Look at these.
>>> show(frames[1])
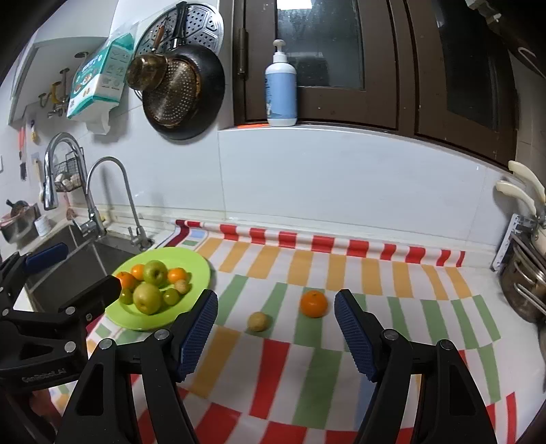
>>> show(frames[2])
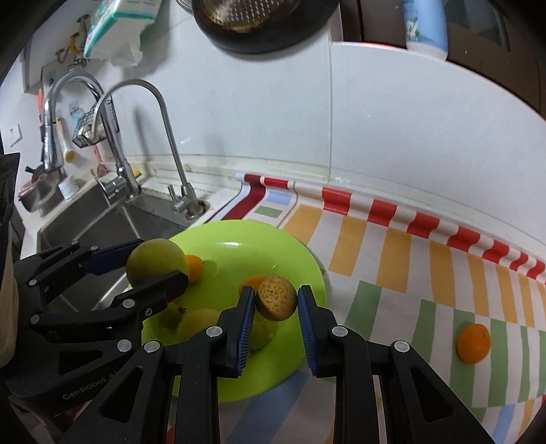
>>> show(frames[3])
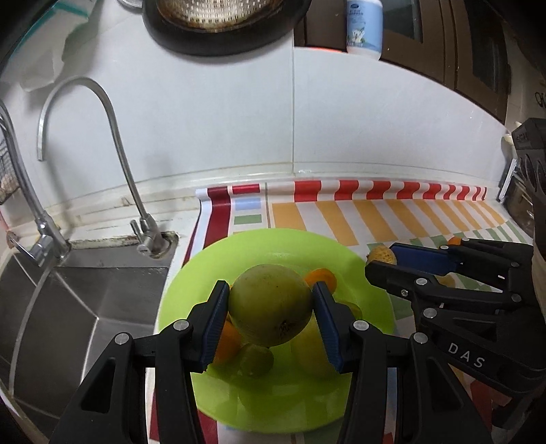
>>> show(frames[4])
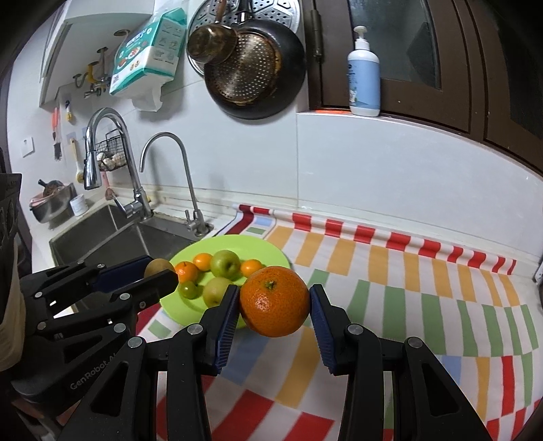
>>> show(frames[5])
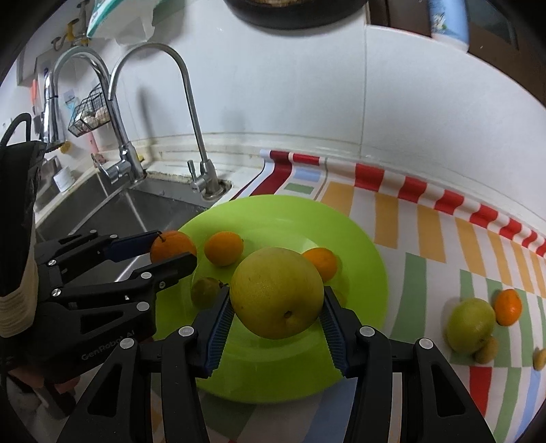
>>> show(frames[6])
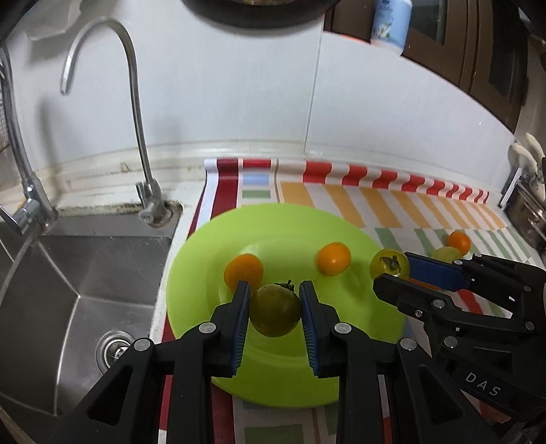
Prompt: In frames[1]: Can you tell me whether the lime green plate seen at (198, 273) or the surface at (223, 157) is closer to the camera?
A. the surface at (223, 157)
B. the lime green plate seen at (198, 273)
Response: B

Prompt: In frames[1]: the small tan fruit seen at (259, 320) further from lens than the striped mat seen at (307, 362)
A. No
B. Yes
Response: B

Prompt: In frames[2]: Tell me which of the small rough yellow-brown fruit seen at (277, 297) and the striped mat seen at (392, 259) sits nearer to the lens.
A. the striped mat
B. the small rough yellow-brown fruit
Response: B

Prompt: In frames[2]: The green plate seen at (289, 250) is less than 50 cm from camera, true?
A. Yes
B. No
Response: A

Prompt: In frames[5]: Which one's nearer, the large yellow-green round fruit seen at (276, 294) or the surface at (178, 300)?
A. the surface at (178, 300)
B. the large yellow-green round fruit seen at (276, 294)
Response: B

